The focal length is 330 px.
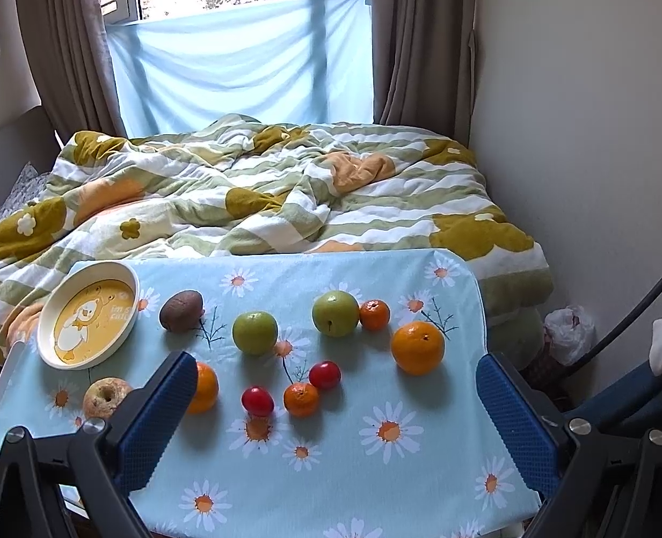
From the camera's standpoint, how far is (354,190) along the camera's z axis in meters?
0.94

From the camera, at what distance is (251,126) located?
1.23 m

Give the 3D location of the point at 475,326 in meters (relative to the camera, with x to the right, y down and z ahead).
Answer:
(0.170, 0.068, 0.360)

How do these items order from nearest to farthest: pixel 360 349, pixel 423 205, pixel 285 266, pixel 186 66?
1. pixel 360 349
2. pixel 285 266
3. pixel 423 205
4. pixel 186 66

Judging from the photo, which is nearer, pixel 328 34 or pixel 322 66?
pixel 328 34

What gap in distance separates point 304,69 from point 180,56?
1.998 ft

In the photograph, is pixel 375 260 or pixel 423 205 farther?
pixel 423 205

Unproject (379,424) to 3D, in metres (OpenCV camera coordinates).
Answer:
(0.049, 0.158, 0.305)

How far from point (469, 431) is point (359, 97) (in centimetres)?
151.8

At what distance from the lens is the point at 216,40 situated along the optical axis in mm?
1187

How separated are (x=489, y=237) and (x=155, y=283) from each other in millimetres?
607

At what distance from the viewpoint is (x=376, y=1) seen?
3.235 feet

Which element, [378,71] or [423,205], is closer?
[423,205]

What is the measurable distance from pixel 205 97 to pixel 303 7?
636 millimetres

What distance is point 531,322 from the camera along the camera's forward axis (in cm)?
63.5

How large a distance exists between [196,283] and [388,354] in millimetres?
283

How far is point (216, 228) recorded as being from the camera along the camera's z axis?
2.726 ft

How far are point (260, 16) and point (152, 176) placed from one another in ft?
2.92

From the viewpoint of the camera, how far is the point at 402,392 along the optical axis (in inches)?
13.00

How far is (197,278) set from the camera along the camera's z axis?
17.93 inches

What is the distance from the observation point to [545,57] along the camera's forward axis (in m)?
0.64

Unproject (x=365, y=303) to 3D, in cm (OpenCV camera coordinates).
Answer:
(4.0, 4.0, 38.2)

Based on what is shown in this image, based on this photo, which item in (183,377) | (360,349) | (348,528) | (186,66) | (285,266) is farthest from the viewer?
(186,66)
